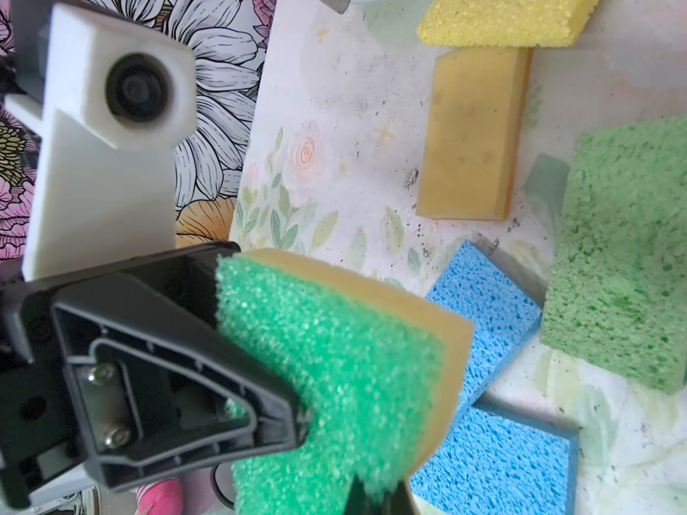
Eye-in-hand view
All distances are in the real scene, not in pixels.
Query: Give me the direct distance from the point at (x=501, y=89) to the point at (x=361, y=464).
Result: 23.7 cm
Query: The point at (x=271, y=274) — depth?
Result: 10.5 cm
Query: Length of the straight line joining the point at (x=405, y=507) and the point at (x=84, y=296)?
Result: 10.4 cm
